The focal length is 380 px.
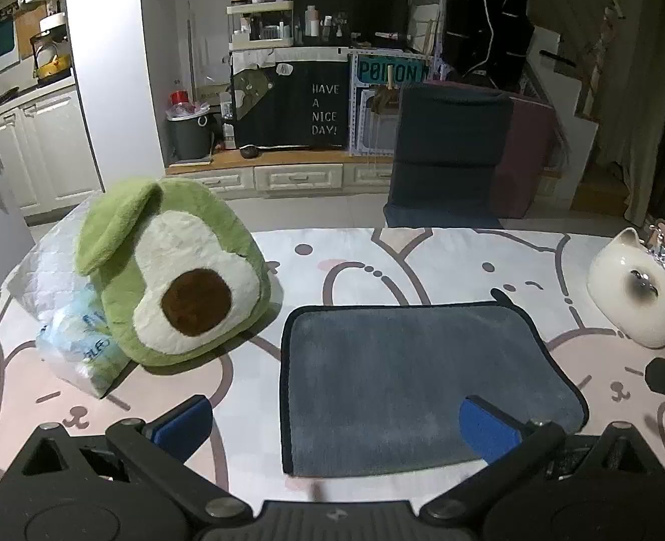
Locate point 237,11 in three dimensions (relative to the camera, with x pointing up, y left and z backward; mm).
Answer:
(1320, 471, -1520)

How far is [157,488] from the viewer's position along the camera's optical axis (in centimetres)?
6.3

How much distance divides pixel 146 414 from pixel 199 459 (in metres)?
0.076

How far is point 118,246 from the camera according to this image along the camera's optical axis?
0.307 m

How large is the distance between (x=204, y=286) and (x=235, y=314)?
0.044 meters

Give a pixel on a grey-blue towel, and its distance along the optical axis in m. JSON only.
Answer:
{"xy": [412, 377], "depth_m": 0.352}

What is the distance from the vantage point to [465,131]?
107.9 centimetres

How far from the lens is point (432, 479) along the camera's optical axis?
281 millimetres

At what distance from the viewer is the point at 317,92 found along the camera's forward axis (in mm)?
1830

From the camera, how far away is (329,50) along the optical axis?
1683mm

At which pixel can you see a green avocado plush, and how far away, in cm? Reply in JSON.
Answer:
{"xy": [176, 271], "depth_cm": 33.1}

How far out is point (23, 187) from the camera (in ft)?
5.968

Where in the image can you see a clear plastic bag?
(71, 336)

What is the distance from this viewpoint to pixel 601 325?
425mm

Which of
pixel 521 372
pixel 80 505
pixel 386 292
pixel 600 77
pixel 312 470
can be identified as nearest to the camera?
pixel 80 505

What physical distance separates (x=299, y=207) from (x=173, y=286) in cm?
176.4

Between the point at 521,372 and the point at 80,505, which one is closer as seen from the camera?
the point at 80,505

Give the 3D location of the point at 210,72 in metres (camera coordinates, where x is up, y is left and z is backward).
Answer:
(1.255, 0.753, -2.021)

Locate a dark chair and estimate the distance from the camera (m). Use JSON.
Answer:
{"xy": [446, 155], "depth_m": 1.131}

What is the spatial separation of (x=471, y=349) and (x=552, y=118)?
186.7cm

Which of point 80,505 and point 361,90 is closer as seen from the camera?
point 80,505
